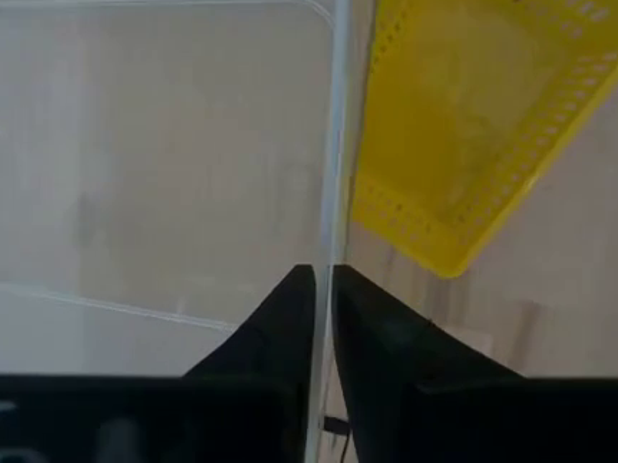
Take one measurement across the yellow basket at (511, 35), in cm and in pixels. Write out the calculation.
Actual span ≈ 12.5 cm
Edges: (376, 25), (559, 151)
Span in pixels = sqrt((559 - 376)^2 + (151 - 25)^2) = 222 px
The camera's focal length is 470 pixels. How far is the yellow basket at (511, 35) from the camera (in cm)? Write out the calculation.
Depth = focal length * actual span / span in pixels = 470 * 12.5 / 222 = 26.5 cm
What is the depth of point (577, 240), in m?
0.273
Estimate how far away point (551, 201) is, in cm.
27.3
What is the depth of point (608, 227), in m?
0.267
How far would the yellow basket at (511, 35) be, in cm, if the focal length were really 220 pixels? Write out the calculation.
Depth = focal length * actual span / span in pixels = 220 * 12.5 / 222 = 12.4 cm
